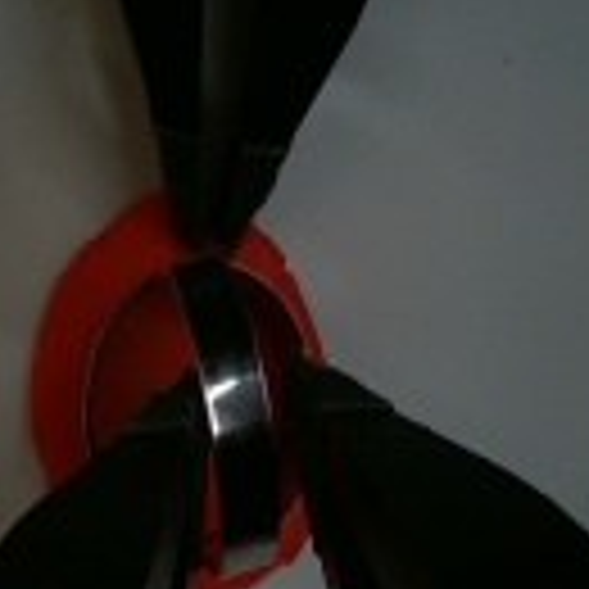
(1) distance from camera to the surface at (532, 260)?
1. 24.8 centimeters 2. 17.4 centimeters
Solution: 1
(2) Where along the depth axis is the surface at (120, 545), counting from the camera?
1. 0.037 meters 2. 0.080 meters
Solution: 2
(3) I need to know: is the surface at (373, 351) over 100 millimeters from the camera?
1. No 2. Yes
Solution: 2
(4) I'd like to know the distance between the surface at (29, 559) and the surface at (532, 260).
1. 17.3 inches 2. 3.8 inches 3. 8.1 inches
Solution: 3
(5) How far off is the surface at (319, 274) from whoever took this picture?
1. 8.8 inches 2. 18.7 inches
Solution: 1
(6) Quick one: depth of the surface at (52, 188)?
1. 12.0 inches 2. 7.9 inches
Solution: 2
